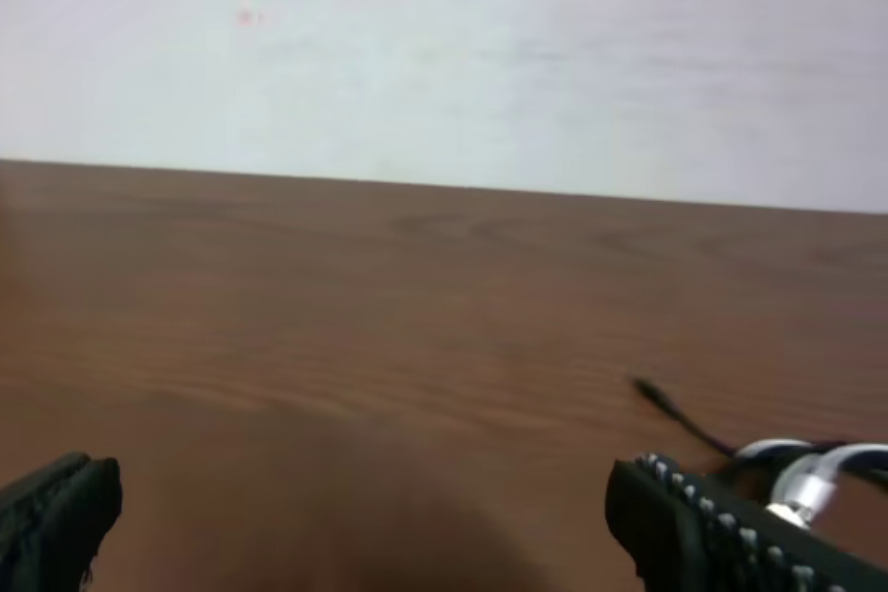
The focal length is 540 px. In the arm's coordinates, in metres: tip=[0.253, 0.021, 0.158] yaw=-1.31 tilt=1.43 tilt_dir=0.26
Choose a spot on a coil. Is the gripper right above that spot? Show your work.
Coil: at (801, 471)
Spot straight below the gripper: below the picture
Error right in the picture ≈ 0.229 m
Error up in the picture ≈ 0.117 m
Picture right, in the arm's axes = (cos(yaw), sin(yaw)) = (cos(-1.31), sin(-1.31)) = (0.258, -0.966)
Picture up, in the arm's axes = (-sin(yaw), cos(yaw)) = (0.966, 0.258)
Move = error right × picture right + error up × picture up = 0.229 × (0.258, -0.966) + 0.117 × (0.966, 0.258) = (0.172, -0.191) m
Goal = tip + move = (0.253, 0.021) + (0.172, -0.191) = (0.425, -0.170) m
Length of the move = √(0.172² + (-0.191)²) = 0.257 m
Lined up (within 0.02 m)? 0.257 ≥ 0.02, so no
